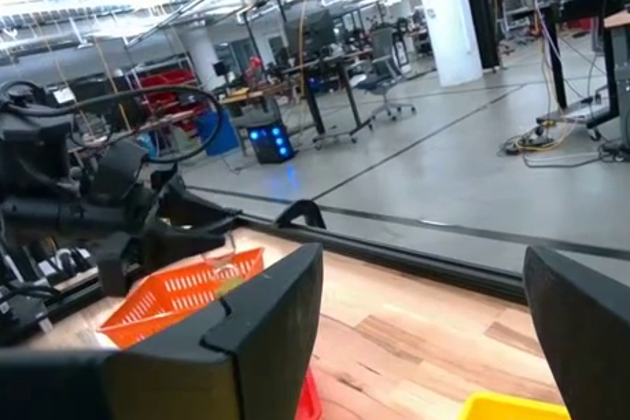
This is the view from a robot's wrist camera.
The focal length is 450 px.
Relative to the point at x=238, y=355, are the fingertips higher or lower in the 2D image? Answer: Higher
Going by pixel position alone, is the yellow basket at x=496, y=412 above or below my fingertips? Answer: Below
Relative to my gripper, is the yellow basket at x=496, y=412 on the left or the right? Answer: Right
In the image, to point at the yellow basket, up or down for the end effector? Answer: Down
